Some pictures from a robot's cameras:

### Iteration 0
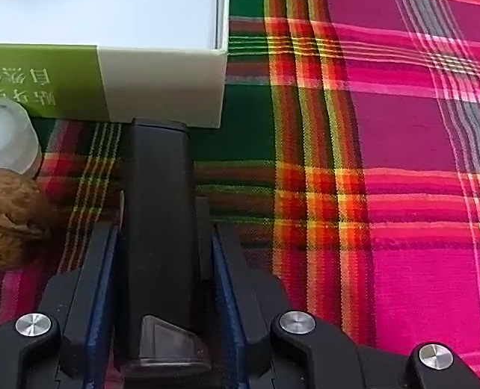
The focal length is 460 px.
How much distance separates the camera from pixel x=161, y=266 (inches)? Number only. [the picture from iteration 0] 4.2
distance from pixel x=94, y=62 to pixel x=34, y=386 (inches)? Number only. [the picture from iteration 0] 3.6

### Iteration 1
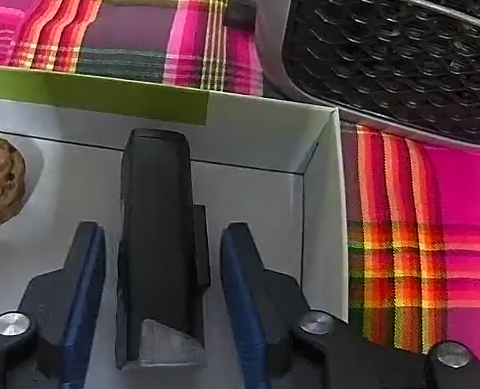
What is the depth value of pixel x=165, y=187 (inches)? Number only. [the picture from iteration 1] 4.7

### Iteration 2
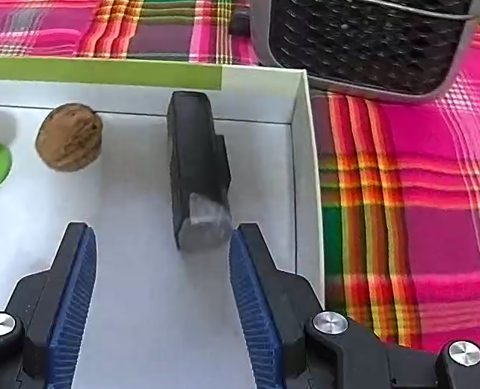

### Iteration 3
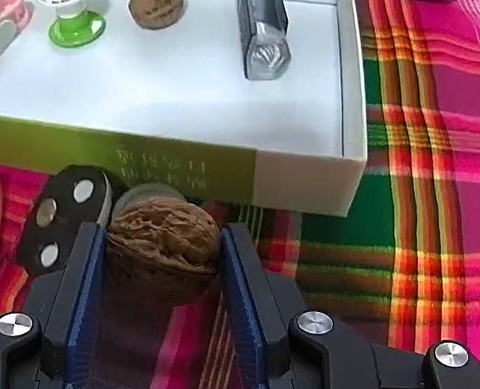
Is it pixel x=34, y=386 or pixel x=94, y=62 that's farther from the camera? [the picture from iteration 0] pixel x=94, y=62

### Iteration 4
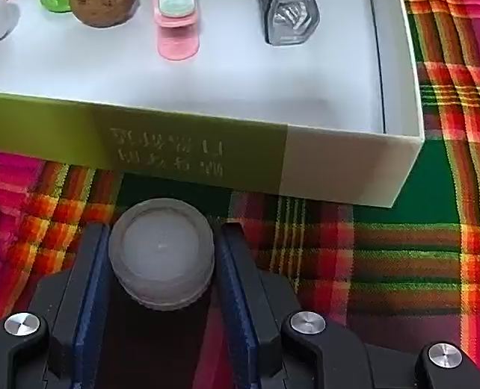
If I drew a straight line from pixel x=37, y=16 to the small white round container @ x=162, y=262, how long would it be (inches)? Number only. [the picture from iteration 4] 6.1
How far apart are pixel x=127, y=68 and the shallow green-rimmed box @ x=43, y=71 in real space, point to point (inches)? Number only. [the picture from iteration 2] 1.7
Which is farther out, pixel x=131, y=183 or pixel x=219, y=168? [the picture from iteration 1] pixel x=219, y=168
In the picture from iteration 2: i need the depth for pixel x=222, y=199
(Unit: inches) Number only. 6.7
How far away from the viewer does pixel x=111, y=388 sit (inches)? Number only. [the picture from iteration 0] 4.3
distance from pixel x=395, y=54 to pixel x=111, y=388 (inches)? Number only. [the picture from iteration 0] 6.5
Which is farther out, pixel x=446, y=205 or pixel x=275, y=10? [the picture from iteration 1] pixel x=446, y=205
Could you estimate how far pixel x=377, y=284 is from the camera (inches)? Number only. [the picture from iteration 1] 5.6
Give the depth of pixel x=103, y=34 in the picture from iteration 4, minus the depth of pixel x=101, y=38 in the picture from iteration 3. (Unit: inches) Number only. -1.9
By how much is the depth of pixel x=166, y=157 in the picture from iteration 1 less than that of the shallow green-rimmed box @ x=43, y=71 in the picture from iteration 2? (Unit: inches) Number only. 3.0
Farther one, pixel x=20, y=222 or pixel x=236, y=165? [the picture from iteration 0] pixel x=236, y=165
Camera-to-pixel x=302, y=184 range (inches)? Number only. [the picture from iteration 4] 5.5
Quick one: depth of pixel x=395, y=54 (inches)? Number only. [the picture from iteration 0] 7.2
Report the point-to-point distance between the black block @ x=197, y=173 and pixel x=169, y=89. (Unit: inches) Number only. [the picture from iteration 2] 2.2
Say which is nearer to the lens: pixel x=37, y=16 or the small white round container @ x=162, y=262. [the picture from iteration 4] small white round container @ x=162, y=262
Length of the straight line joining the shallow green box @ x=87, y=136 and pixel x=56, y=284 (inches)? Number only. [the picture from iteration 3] 3.1
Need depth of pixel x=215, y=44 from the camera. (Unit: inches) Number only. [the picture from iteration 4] 7.2
